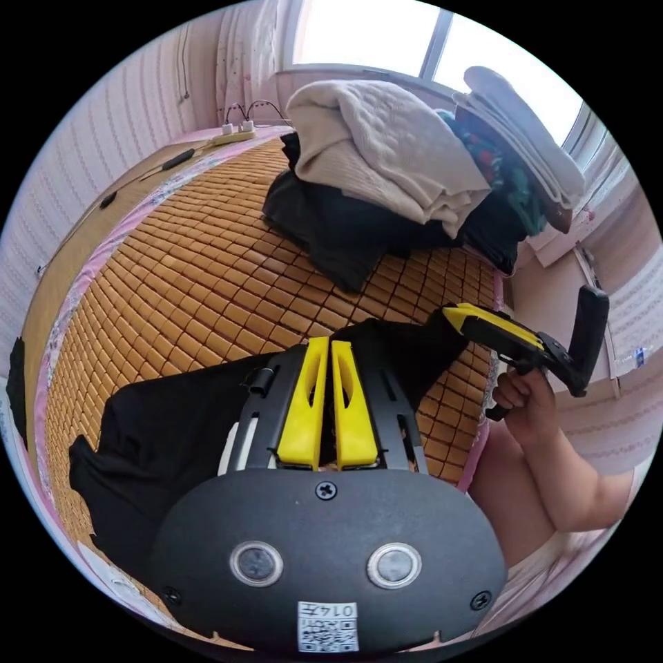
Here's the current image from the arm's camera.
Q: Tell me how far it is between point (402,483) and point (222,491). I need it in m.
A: 0.056 m
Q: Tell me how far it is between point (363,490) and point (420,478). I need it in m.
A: 0.019 m
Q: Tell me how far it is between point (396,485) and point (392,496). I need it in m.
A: 0.004 m
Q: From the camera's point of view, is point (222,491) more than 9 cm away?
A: no
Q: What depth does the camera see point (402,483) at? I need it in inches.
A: 1.9 in
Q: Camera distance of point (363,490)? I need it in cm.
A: 4.7 cm
